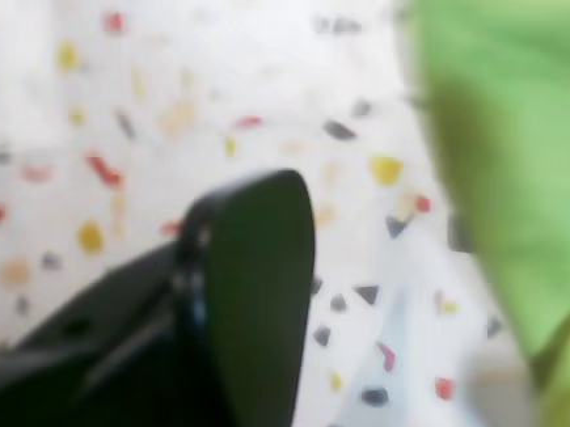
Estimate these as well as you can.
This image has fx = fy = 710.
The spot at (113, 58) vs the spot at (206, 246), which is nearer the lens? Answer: the spot at (206, 246)
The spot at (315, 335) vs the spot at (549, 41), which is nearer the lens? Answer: the spot at (549, 41)
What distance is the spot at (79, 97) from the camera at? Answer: about 31.7 cm
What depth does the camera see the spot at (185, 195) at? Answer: about 29.1 cm
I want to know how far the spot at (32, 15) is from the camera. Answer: about 32.8 cm
